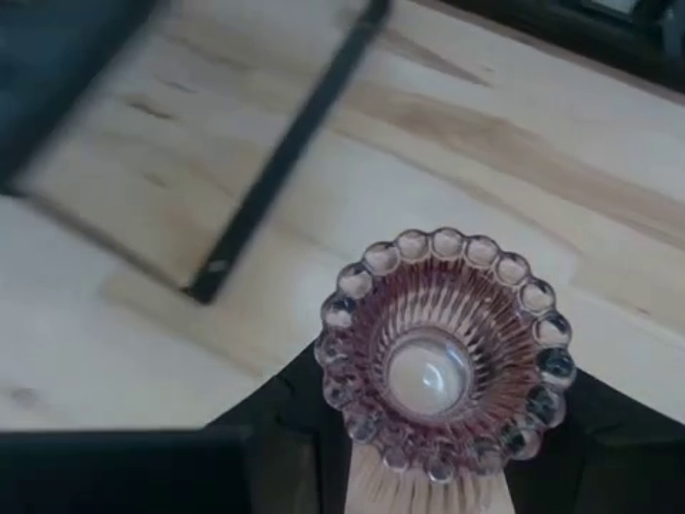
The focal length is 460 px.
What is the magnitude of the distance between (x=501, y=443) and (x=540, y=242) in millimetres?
187

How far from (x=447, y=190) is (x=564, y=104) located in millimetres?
90

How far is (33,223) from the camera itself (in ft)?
0.82

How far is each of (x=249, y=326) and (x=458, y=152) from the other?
14.3 cm

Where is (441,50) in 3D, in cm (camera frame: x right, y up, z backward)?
(5.9, 12.3, -27.4)

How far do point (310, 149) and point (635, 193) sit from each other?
6.94 inches

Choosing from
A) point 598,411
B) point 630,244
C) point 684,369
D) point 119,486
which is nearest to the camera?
point 119,486

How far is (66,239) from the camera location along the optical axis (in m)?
0.24

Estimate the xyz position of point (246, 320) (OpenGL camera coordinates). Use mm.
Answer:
(-45, -30, -226)

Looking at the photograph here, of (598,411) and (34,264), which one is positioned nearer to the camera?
(598,411)

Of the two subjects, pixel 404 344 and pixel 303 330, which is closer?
pixel 404 344

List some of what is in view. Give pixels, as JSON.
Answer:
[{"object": "pinkish glass holder", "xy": [447, 356]}]

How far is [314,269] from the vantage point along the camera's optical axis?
0.23 m

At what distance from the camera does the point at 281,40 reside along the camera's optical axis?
28.2 centimetres

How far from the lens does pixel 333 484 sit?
0.07 metres

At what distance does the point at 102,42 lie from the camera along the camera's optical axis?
0.12 m

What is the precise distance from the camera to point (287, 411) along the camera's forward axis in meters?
0.06

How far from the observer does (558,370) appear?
2.56 inches
